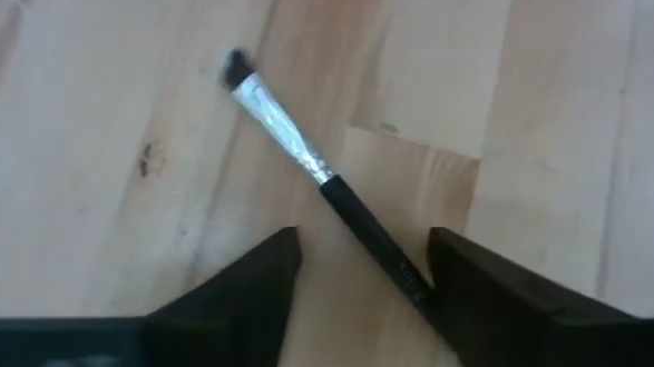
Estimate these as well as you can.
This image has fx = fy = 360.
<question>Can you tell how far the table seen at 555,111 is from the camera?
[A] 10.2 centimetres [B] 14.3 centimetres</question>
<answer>[A] 10.2 centimetres</answer>
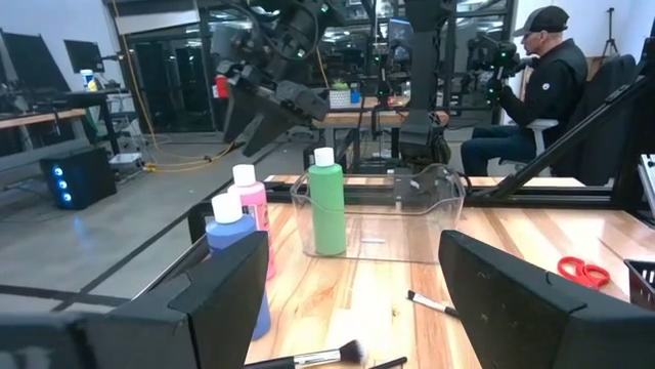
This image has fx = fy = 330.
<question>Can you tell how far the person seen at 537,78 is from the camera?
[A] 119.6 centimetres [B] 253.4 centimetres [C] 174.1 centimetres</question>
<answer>[C] 174.1 centimetres</answer>
